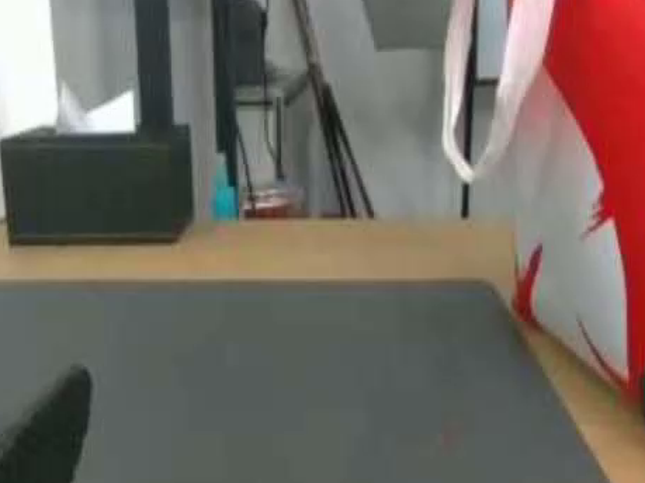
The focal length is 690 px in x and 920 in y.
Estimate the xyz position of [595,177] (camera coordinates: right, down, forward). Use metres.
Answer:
(0.151, -0.026, 0.386)

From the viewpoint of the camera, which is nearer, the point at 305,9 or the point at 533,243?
the point at 533,243

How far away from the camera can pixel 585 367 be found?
1.610 feet

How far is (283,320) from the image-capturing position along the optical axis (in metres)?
0.582

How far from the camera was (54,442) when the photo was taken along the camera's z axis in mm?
107

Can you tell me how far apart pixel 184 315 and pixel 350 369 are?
0.172 meters

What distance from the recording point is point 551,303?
0.477m

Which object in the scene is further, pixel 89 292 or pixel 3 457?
pixel 89 292

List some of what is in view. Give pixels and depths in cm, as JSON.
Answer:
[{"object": "mat", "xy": [196, 437], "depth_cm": 40.6}]

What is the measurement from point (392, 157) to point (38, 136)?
2.840m

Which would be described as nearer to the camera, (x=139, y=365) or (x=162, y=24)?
(x=139, y=365)

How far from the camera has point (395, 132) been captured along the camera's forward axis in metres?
3.514

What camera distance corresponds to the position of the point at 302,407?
438 millimetres

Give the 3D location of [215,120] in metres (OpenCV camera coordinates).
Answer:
(-0.228, -0.191, 1.484)

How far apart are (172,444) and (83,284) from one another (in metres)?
0.314

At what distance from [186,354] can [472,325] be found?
0.762 feet

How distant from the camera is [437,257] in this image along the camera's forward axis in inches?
29.66

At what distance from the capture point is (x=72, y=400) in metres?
0.115
